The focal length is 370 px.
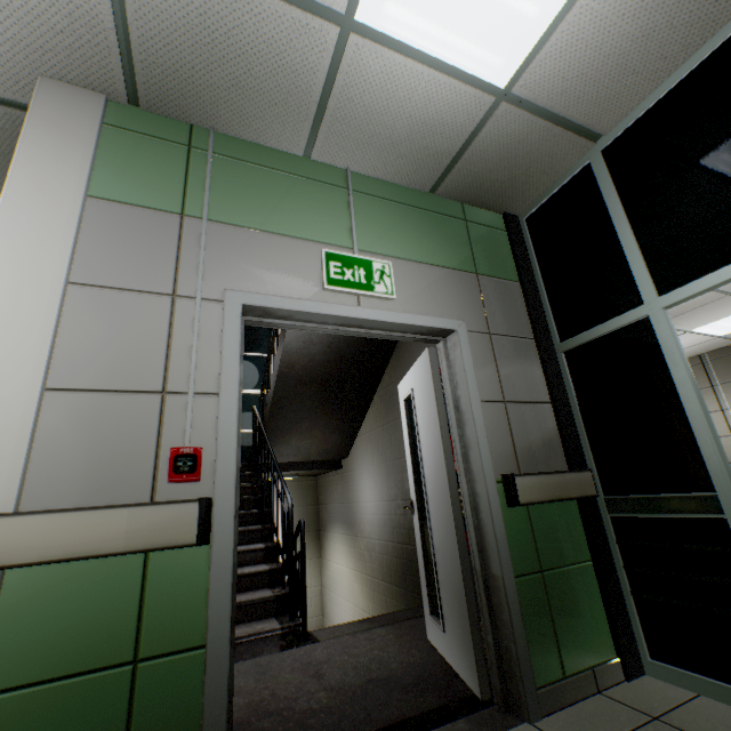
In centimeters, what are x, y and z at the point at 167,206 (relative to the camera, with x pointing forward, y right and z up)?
(196, -106, 86)

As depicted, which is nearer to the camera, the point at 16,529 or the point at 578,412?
the point at 16,529

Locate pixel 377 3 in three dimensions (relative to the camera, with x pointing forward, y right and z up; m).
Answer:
(1.74, 0.06, 1.72)

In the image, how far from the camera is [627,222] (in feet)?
7.75

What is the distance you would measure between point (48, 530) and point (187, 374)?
0.75m

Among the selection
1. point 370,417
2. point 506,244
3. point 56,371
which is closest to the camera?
point 56,371

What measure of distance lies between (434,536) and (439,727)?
3.30 feet

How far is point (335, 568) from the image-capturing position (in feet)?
21.6

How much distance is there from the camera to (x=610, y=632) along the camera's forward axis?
7.04 feet

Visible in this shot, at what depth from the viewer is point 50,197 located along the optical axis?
1716 mm

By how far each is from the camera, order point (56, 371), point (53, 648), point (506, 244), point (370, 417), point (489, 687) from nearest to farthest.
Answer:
point (53, 648)
point (56, 371)
point (489, 687)
point (506, 244)
point (370, 417)

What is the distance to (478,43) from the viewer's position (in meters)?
1.93

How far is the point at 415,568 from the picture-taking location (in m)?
4.21

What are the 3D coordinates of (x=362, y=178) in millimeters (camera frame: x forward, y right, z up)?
(2637, -21, 1347)

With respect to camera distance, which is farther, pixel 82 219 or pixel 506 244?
pixel 506 244

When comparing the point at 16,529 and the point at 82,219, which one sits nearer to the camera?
the point at 16,529

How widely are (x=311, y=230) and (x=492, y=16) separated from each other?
140cm

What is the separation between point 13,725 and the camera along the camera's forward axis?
3.78 feet

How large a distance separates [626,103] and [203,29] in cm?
249

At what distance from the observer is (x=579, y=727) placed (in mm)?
1711

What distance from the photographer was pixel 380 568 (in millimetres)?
4977

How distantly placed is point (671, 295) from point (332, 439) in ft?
15.5

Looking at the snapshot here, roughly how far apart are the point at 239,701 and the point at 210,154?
3268mm
